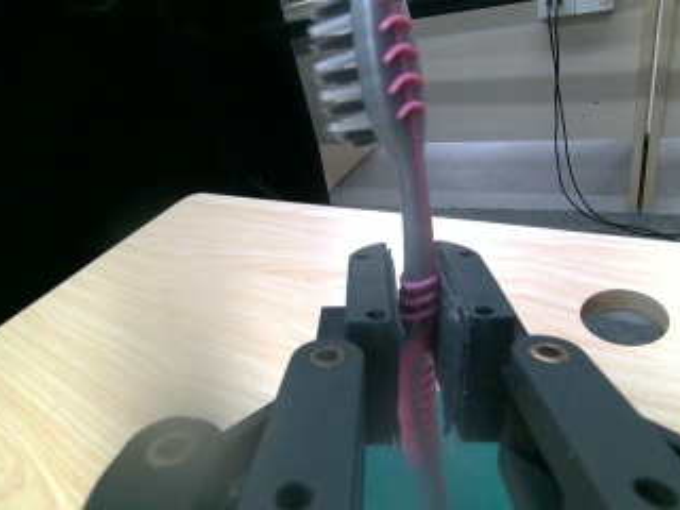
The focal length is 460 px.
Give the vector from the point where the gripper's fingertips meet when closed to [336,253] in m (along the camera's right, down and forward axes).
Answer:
(-0.018, -0.007, 0.321)

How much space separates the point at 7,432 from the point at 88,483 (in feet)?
0.363

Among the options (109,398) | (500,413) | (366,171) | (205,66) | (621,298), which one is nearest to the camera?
(500,413)

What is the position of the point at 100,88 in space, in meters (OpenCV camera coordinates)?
(-0.666, -0.468, 1.329)

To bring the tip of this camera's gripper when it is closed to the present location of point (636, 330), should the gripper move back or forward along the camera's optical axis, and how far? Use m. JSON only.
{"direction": "forward", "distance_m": 0.172}

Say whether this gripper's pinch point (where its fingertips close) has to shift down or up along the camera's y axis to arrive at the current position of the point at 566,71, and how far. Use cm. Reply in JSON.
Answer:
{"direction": "up", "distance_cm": 50.3}

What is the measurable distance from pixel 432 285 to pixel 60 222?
4.652ft

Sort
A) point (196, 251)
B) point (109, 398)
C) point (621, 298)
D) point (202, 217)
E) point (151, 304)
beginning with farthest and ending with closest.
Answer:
point (202, 217) → point (196, 251) → point (151, 304) → point (109, 398) → point (621, 298)

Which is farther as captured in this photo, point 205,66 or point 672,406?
point 205,66

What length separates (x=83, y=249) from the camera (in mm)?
1340

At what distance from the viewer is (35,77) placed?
119.8 cm

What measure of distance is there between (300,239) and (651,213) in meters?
1.290

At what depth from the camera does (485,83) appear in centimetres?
133.4

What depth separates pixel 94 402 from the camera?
36.2 cm

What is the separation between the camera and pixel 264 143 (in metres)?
1.562

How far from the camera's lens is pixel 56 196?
1270mm

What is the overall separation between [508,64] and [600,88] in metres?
0.251

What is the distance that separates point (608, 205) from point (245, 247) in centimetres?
131.5

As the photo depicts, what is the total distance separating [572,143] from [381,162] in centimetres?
89.4

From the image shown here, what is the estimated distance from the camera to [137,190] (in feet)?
4.748

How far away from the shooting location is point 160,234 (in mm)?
579

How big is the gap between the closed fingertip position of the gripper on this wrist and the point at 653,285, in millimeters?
266

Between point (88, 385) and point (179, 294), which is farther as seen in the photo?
point (179, 294)

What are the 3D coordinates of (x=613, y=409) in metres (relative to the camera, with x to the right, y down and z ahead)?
(0.035, 0.020, 0.057)

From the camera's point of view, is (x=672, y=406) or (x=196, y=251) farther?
(x=196, y=251)

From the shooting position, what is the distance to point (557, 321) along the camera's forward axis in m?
0.294

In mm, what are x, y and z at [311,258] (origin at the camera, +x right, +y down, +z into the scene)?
(-26, 3, 439)
